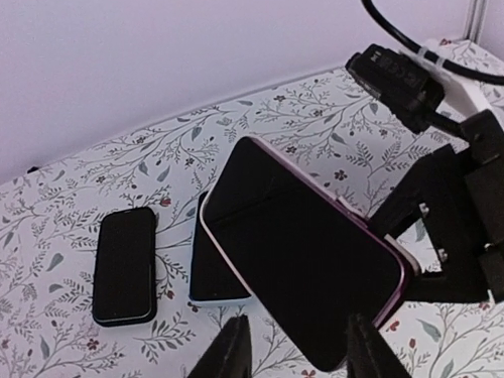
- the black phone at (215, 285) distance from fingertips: 25.8 cm
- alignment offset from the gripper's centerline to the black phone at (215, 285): 8.5 cm to the left, 16.9 cm down
